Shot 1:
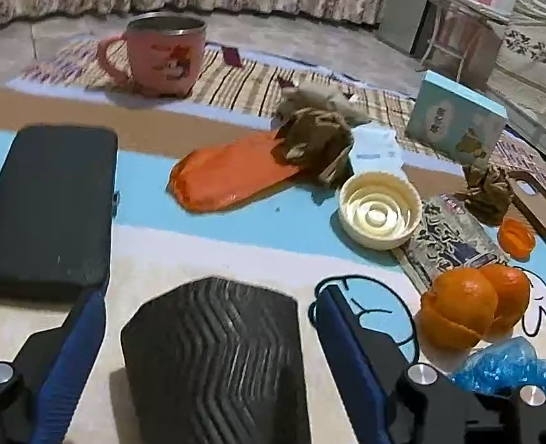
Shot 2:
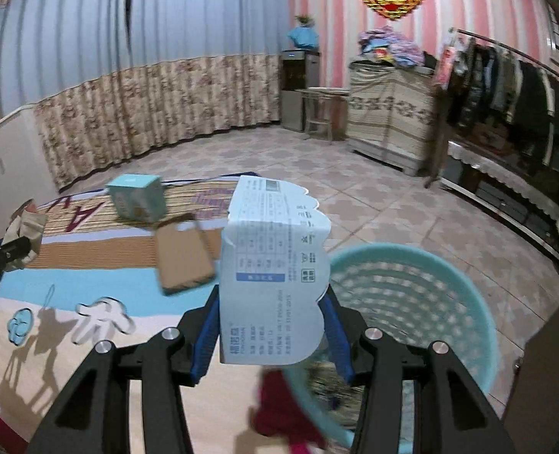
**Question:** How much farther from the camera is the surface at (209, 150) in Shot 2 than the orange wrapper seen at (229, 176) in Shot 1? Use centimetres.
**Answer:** 185.3 centimetres

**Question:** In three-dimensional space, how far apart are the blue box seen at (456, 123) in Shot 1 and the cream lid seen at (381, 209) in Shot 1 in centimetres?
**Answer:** approx. 20.3 centimetres

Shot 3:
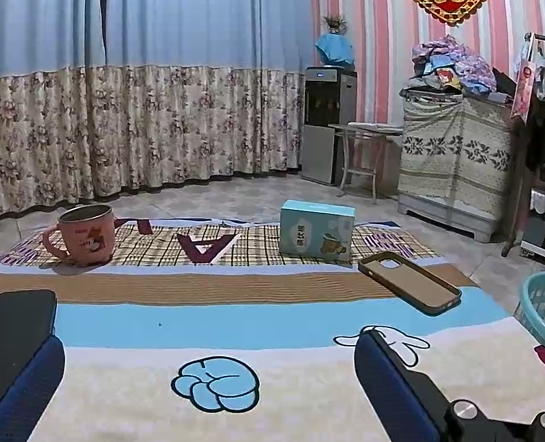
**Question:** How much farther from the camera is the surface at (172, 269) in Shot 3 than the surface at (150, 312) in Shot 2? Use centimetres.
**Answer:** 22.9 centimetres

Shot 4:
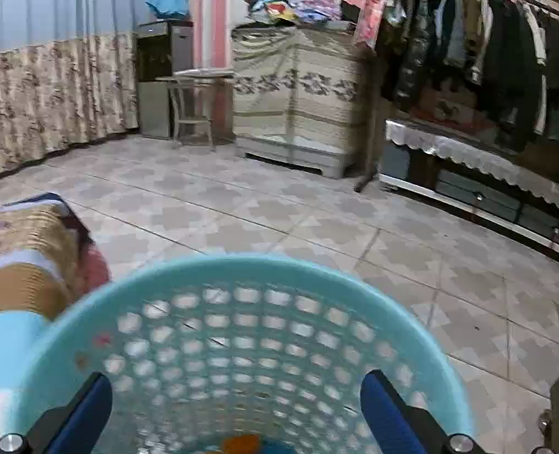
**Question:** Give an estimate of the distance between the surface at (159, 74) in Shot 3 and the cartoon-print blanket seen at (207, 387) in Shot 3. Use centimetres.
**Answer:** approx. 252.5 centimetres

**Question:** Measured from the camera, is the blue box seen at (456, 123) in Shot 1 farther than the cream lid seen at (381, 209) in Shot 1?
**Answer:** yes

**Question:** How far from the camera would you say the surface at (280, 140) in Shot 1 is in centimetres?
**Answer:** approx. 32.2 centimetres

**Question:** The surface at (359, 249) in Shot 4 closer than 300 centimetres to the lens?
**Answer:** yes

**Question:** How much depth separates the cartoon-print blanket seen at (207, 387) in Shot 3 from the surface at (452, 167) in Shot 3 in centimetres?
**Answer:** approx. 179.9 centimetres

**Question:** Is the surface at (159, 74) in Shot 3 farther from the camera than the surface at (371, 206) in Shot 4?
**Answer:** yes

